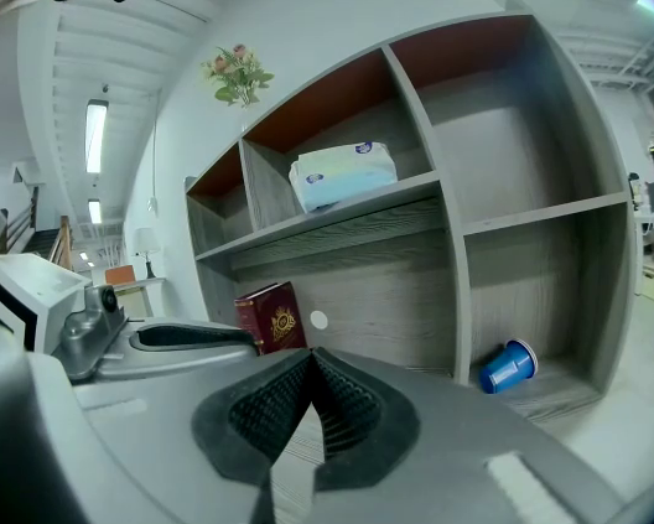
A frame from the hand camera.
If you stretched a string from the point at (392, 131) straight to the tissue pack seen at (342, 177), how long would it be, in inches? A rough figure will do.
Straight line: 7 in.

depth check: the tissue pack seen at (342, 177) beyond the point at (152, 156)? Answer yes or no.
No

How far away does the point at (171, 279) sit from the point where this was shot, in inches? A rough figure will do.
Roughly 40 in.

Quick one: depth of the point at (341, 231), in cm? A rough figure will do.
38 cm.

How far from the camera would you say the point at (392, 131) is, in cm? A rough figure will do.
It's about 31 cm away.

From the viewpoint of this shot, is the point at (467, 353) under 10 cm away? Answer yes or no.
No

